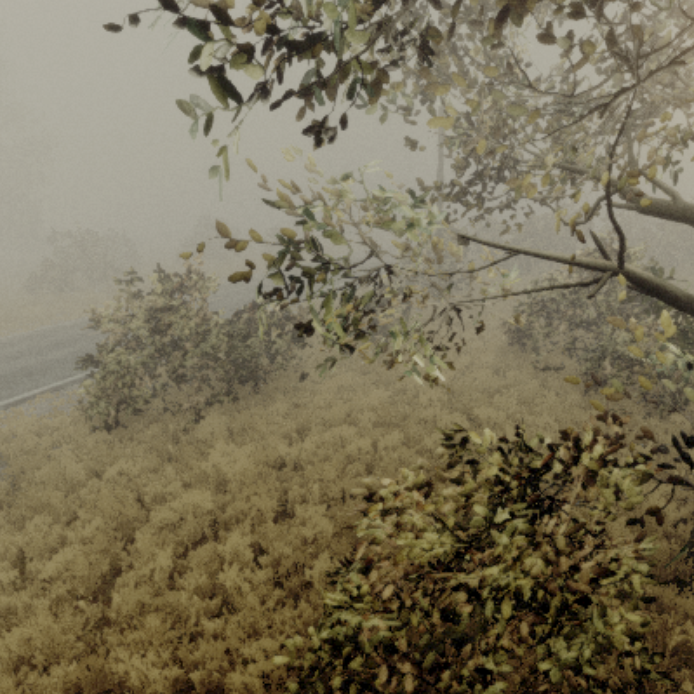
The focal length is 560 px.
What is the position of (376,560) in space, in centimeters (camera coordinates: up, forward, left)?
(-198, 488, -28)

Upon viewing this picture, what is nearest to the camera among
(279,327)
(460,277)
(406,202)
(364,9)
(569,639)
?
(364,9)

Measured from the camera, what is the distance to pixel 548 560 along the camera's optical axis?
3461 mm

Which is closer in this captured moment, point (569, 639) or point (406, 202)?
point (569, 639)

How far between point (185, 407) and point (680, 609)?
1034 cm

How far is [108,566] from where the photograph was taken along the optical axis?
7236 mm

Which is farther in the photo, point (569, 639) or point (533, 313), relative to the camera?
point (533, 313)

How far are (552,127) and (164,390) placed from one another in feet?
31.8

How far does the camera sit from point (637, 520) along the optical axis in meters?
4.42

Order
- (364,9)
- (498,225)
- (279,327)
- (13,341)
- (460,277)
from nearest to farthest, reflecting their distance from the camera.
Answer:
(364,9), (279,327), (13,341), (460,277), (498,225)

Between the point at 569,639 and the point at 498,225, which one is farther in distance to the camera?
the point at 498,225

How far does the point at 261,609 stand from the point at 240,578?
613mm

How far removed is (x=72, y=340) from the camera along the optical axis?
20172 mm

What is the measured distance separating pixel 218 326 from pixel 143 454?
11.1 ft

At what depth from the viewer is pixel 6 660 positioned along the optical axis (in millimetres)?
5834

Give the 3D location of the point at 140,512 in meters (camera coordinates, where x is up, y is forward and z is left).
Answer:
(-2.59, 8.50, 3.18)

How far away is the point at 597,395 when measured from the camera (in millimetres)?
11663

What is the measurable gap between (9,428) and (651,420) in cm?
1330

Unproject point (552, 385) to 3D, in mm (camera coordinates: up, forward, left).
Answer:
(-984, 13201, -4987)

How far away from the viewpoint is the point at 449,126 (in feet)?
15.5

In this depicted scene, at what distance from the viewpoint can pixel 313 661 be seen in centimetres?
436

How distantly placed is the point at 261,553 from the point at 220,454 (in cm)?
259

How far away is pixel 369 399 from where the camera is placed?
12.4 meters
